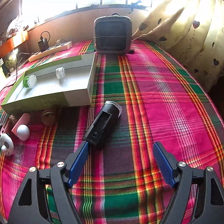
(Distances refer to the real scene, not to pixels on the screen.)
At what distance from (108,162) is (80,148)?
0.139 feet

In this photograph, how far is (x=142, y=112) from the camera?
16.1 cm

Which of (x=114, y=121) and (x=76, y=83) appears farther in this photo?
(x=76, y=83)

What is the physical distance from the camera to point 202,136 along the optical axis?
0.124 meters

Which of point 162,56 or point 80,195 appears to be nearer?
point 80,195

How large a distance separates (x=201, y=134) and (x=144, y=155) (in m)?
0.110

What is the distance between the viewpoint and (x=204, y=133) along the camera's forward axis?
0.416 ft

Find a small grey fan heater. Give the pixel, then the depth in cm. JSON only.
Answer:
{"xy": [112, 34], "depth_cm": 24.8}

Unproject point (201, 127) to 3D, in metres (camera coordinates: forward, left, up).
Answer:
(0.134, -0.154, -0.026)

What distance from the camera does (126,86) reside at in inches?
7.91

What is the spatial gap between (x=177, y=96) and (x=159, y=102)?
0.166 feet

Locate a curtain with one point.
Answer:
[198, 43]

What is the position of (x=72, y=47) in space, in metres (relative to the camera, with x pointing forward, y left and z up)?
(0.423, 0.198, 0.316)

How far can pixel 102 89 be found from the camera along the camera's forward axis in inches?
7.80

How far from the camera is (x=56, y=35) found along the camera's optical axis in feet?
1.514

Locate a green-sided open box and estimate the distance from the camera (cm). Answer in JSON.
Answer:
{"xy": [55, 101], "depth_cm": 15.7}

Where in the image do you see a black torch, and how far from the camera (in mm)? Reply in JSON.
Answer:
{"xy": [103, 124], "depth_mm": 133}

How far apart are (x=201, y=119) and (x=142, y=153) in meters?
0.135

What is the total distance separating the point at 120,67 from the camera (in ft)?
0.830

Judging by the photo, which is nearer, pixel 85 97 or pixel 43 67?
pixel 85 97

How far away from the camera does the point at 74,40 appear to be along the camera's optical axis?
507 millimetres
